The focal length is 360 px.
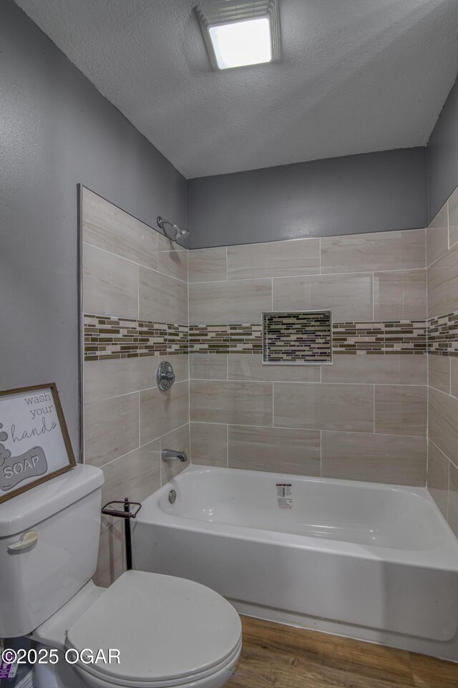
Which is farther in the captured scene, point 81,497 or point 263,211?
point 263,211

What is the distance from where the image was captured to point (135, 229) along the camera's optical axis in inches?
76.9

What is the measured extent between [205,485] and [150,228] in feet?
5.60

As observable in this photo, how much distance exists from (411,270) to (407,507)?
139cm

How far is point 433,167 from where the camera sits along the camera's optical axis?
2.05 m

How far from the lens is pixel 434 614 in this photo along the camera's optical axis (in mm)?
1485

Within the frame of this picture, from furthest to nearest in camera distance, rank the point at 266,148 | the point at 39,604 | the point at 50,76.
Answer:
the point at 266,148 → the point at 50,76 → the point at 39,604

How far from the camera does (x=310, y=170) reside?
2369 mm

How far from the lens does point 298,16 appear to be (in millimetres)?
1301

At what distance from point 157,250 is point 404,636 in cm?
225

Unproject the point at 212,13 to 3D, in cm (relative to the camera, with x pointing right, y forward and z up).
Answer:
(-6, 128, 116)

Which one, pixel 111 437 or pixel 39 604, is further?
pixel 111 437

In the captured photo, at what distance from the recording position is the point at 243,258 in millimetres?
2502

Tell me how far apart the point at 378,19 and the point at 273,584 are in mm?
2325

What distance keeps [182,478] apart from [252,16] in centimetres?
235

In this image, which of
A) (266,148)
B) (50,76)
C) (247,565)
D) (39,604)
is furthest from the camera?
(266,148)

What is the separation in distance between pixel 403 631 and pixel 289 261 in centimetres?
198

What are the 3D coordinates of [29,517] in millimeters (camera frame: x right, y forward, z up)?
(-584, 1066, -508)

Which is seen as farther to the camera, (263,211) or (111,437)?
(263,211)

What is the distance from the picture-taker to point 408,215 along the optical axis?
2217mm

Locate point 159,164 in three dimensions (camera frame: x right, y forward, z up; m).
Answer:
(-0.43, 2.23, 1.10)

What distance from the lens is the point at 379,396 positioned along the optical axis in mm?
2264

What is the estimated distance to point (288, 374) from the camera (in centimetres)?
242
